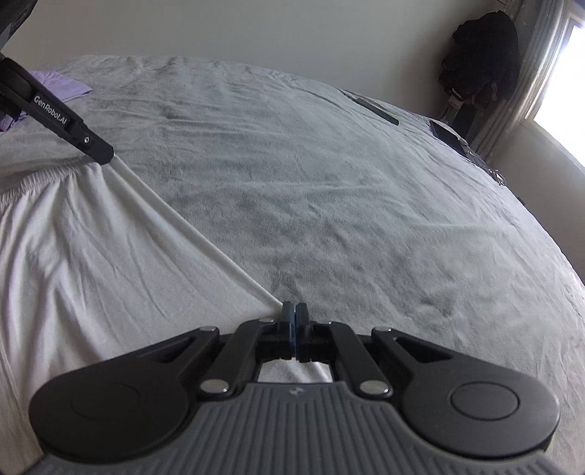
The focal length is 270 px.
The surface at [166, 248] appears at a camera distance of 0.167 m.
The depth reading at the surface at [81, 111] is 0.264 m.
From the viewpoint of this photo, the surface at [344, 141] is 0.431 m away.
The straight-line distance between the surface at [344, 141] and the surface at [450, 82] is 1.839 m.
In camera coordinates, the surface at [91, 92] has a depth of 0.310 m.
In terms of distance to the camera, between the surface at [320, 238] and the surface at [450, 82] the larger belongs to the surface at [450, 82].
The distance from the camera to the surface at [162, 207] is 0.191 m.
